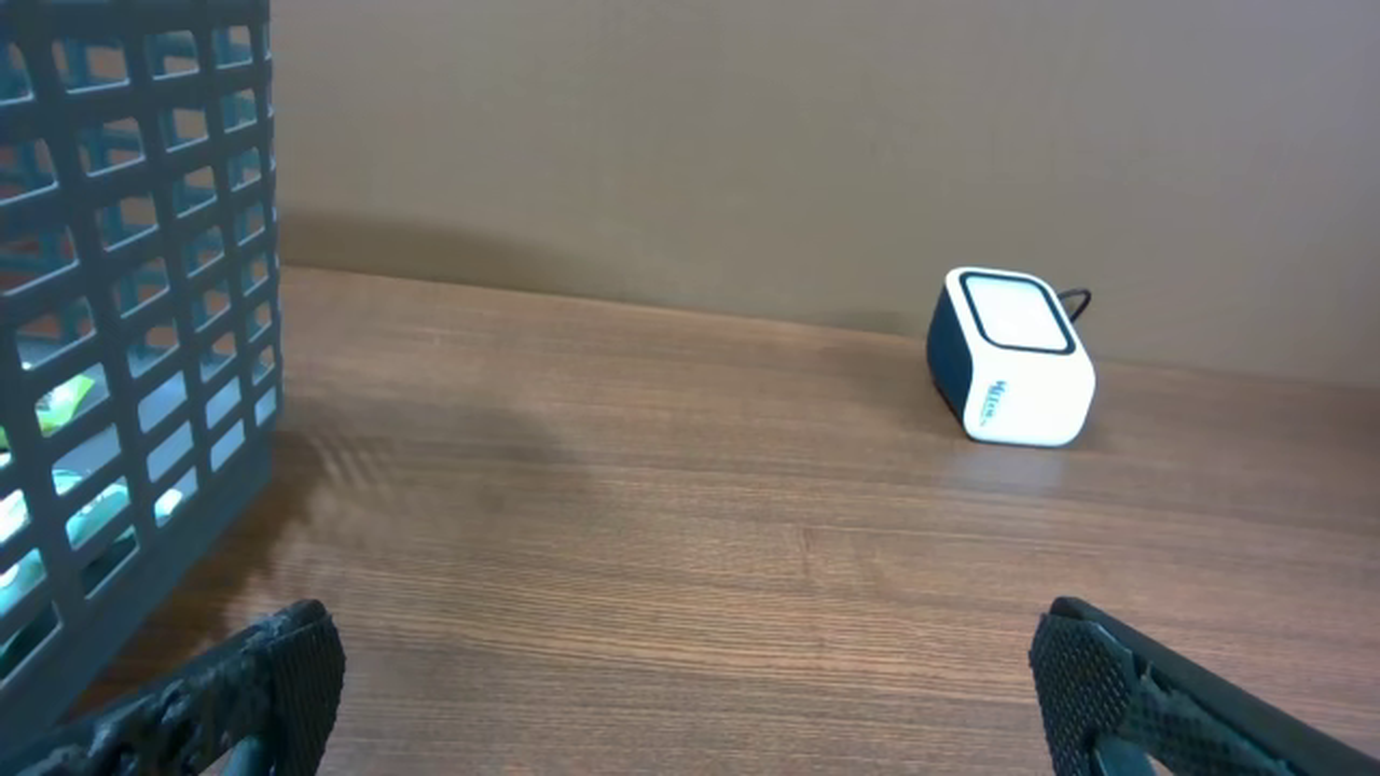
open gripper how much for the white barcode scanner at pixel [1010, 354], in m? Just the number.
0.114
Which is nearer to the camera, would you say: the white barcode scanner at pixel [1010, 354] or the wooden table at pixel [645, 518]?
wooden table
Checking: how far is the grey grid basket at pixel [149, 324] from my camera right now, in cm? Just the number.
24.3
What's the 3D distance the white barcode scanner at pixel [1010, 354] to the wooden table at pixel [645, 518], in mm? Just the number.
276
